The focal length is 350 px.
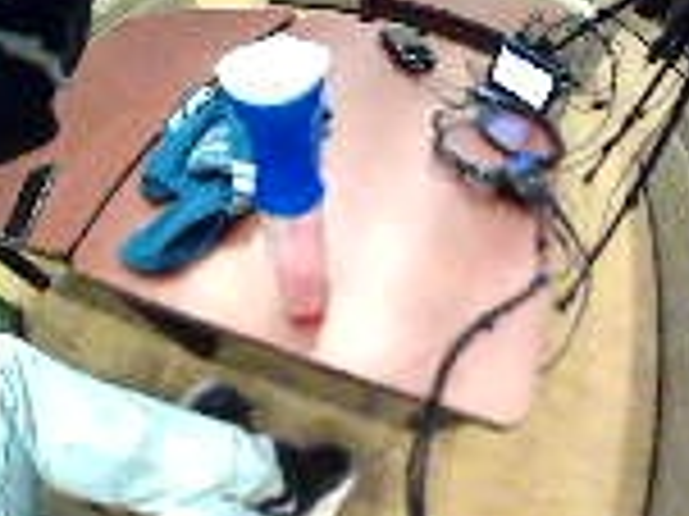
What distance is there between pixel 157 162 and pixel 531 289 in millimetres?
517

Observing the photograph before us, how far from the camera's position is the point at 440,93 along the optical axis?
0.592m

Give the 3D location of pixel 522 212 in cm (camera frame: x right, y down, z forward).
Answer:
(25.4, -7.5, 47.6)

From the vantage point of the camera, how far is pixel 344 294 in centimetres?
39.6

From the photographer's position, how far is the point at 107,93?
584mm

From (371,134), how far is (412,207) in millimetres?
141

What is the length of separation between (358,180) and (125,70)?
581 mm

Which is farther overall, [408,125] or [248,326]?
[408,125]

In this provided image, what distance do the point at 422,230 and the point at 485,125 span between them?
10.33 inches

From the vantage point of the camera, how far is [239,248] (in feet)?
1.369

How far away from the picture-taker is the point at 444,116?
1.838 ft

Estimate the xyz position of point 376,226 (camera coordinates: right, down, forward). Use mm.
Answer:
(40, -41, 445)

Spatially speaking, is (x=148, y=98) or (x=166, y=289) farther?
(x=148, y=98)

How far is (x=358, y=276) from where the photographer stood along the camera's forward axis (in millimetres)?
408

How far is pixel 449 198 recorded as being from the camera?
0.476 m

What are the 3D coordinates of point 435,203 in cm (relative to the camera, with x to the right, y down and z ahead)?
(12.3, -7.7, 47.0)

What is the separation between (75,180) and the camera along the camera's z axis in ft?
1.579

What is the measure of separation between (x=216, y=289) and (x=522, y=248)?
39.7 centimetres

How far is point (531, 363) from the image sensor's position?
368 mm

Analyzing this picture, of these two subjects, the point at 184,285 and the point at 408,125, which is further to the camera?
the point at 408,125

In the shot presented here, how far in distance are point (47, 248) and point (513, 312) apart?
2.151ft
